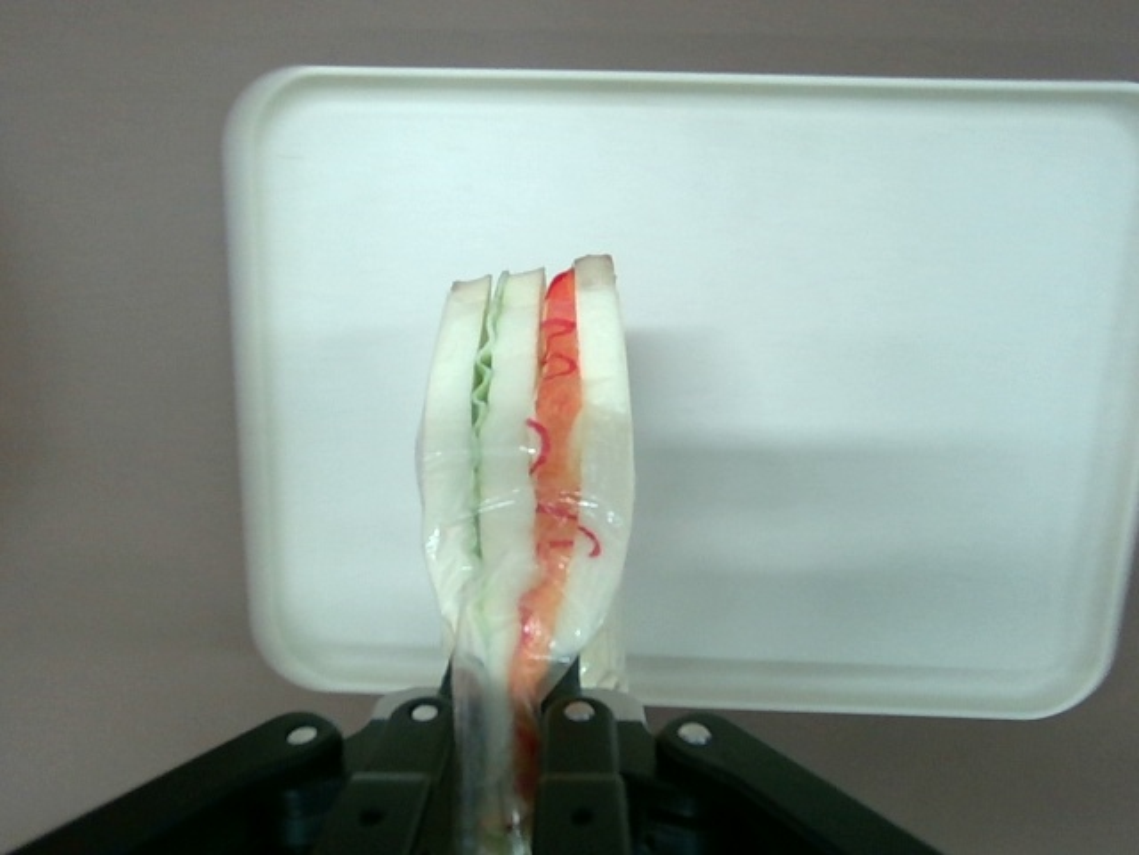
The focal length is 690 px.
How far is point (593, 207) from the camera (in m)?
0.285
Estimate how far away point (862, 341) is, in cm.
29.1
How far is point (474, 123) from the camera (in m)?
0.281
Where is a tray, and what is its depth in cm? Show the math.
Location: (880, 276)
Edge pixels: (674, 704), (687, 76)
Size in pixels = √((687 − 674)² + (704 − 76)²) = 628 px
Real size ≈ 27.3 cm
Distance from the camera = focal length × real size ÷ size in pixels = 690 × 27.3 ÷ 628 = 30.0 cm
